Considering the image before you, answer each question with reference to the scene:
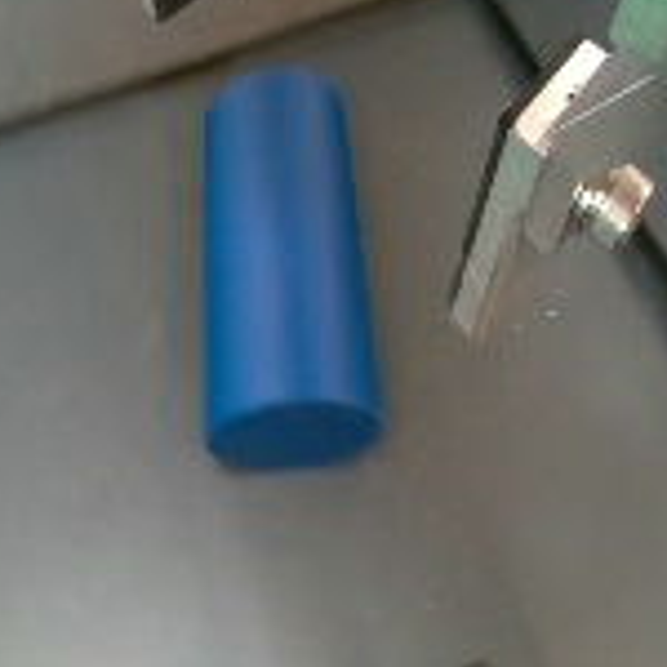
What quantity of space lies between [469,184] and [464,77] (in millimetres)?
45

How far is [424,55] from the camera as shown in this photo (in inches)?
11.85

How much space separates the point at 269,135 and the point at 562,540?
0.431ft

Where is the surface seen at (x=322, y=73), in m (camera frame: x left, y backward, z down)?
(0.005, -0.294, -0.084)

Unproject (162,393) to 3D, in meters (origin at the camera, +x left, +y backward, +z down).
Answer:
(0.057, -0.230, 0.015)

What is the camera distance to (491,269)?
0.399 feet

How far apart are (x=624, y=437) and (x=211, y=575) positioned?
0.441 ft

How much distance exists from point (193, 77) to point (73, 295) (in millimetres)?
92

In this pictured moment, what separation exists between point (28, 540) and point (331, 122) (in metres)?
0.141

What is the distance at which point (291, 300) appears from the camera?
0.669ft

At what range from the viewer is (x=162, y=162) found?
270mm

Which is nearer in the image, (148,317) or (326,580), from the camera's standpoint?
(326,580)

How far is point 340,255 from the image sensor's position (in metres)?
0.216

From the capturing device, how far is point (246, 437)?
20.3 cm

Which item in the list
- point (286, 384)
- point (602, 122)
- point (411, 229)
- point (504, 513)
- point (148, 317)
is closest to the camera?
point (602, 122)

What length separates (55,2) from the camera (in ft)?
0.860

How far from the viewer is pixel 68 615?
0.200 m

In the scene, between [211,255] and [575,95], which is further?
[211,255]

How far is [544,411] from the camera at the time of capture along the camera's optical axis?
0.771ft

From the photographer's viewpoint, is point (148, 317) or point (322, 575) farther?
point (148, 317)

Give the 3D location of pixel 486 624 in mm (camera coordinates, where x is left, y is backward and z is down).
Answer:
(-43, -207, 61)

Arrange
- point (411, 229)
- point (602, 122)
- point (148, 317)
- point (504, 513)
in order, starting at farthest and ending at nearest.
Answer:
point (411, 229), point (148, 317), point (504, 513), point (602, 122)

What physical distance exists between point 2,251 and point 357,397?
144 millimetres
